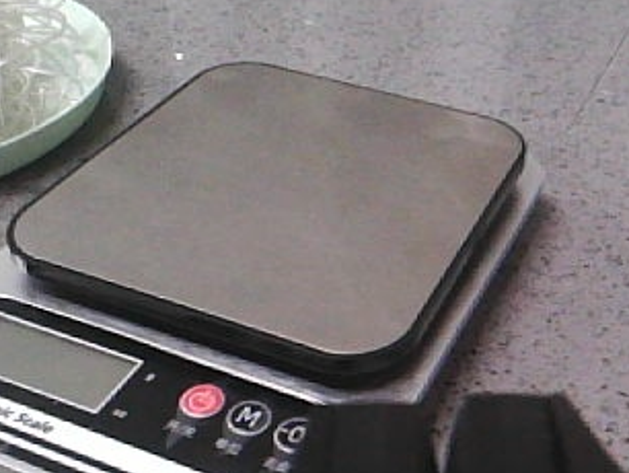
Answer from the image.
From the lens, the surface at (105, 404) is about 29cm away.
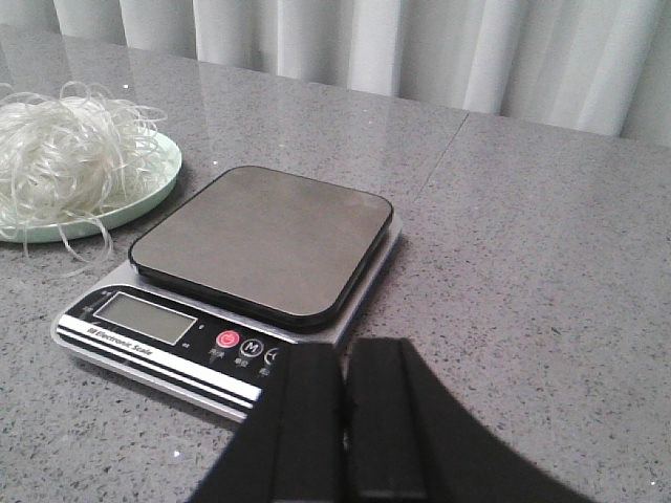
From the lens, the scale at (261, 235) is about 33cm away.
